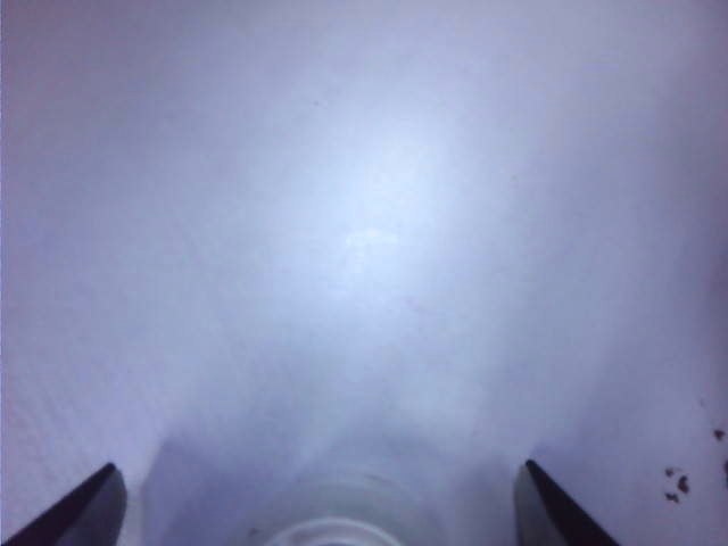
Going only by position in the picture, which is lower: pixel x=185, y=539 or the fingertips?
pixel x=185, y=539
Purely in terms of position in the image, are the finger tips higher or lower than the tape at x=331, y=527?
higher
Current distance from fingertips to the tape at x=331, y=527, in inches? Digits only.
0.7
